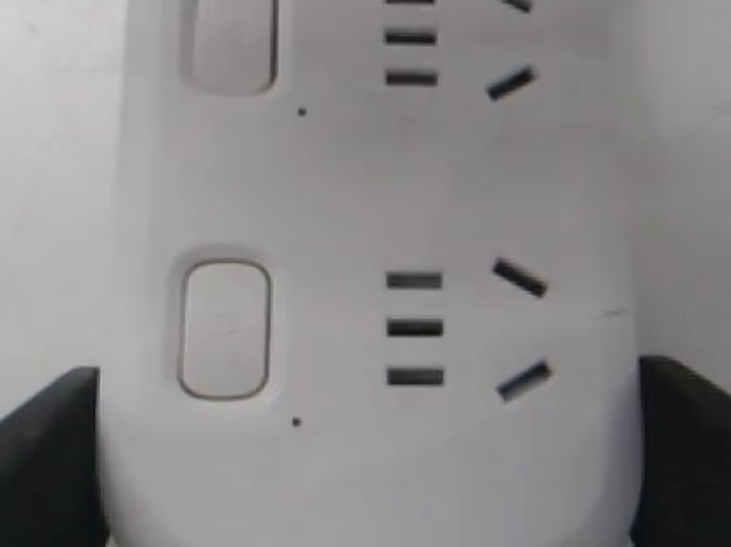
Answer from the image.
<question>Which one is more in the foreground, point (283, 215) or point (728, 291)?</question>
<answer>point (283, 215)</answer>
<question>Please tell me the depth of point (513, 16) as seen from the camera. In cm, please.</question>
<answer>11.3</answer>
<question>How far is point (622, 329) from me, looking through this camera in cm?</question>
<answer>10.6</answer>
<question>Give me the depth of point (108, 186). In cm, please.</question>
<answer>14.0</answer>
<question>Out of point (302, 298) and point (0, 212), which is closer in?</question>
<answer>point (302, 298)</answer>
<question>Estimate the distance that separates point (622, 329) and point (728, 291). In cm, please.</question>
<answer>5.0</answer>
